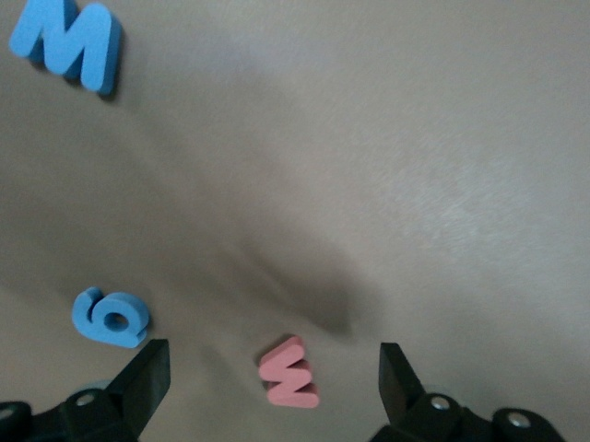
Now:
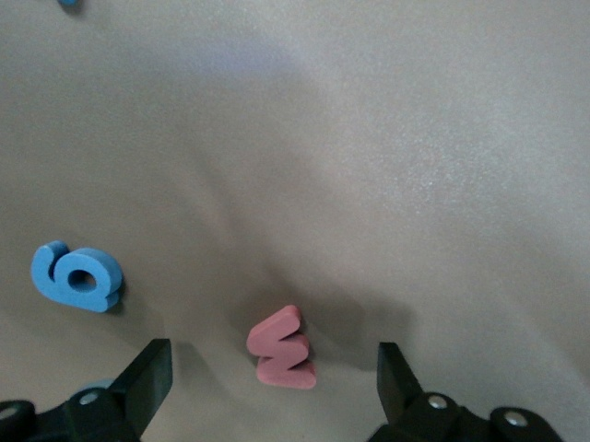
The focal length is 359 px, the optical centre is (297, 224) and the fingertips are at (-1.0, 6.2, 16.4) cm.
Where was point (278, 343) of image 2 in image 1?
[286, 370]
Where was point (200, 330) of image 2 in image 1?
[217, 360]
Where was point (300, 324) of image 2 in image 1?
[304, 353]
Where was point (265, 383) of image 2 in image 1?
[274, 404]
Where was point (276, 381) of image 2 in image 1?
[284, 402]
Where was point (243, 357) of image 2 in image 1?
[255, 382]
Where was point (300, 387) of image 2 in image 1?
[304, 406]
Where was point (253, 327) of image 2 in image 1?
[263, 356]
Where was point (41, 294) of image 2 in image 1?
[80, 333]
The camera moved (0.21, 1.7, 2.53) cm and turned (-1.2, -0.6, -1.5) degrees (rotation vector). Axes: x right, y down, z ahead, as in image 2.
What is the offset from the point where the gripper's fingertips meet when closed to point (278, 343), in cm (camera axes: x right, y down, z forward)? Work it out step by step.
In image 1: (286, 370)
Lens distortion: small
With the camera's turn undone = (286, 370) rotated by (1.2, 0.6, 1.5) degrees = (286, 361)
Shift in y = 361 − 343 = 18 px
Pixels from centre = 361 − 224 = 137 px
Depth = (focal length × move down − pixels from centre × move ahead) ÷ shift = (359 × 1.7 − 137 × 2.53) ÷ 18 = (610.3 − 346.61) ÷ 18 = 263.69 ÷ 18 = 14.6 cm
Right of the camera = (x − centre x) × depth ÷ focal length = (278 − 297) × 14.6 ÷ 359 = -0.8 cm
Down from the camera = (y − centre y) × depth ÷ focal length = (343 − 224) × 14.6 ÷ 359 = 4.8 cm
Offset = (right, down, depth) − fingertips = (-0.8, 4.8, 14.6) − (-1.0, 6.2, 16.4) = (0.2, -1.4, -1.8) cm
Between the fingers? maybe
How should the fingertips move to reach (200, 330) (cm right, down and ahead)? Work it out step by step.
In image 1: (217, 360)
Lens distortion: small
With the camera's turn undone = (217, 360) rotated by (1.2, 0.6, 1.5) degrees = (218, 349)
Shift in y = 349 − 330 = 19 px
Pixels from centre = 349 − 224 = 125 px
Depth = (focal length × move down − pixels from centre × move ahead) ÷ shift = (359 × 1.7 − 125 × 2.53) ÷ 19 = (610.3 − 316.25) ÷ 19 = 294.05 ÷ 19 = 15.5 cm
Right of the camera = (x − centre x) × depth ÷ focal length = (200 − 297) × 15.5 ÷ 359 = -4.2 cm
Down from the camera = (y − centre y) × depth ÷ focal length = (330 − 224) × 15.5 ÷ 359 = 4.6 cm
Offset = (right, down, depth) − fingertips = (-4.2, 4.6, 15.5) − (-1.0, 6.2, 16.4) = (-3.2, -1.6, -0.9) cm
Between the fingers? maybe
